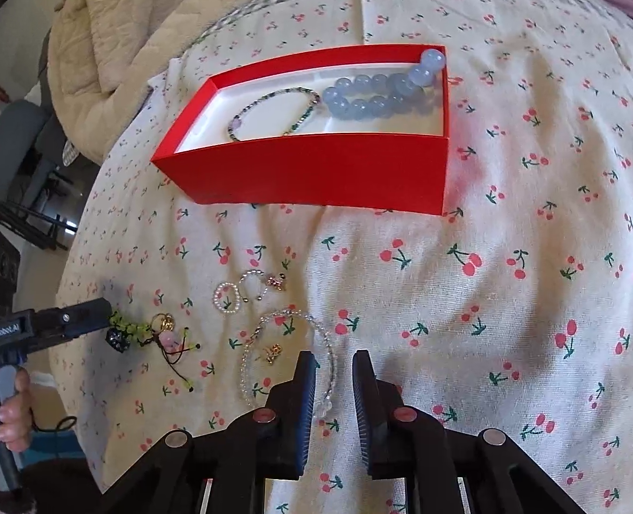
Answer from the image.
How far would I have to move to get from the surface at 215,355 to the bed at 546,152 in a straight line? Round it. About 24 cm.
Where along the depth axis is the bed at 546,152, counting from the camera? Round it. About 13 cm.
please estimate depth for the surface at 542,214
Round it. About 12 cm.
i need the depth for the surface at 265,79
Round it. About 19 cm.
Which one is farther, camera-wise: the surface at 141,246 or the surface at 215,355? The surface at 141,246.
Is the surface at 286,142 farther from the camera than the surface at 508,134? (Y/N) N.
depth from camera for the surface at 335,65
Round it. About 17 cm.
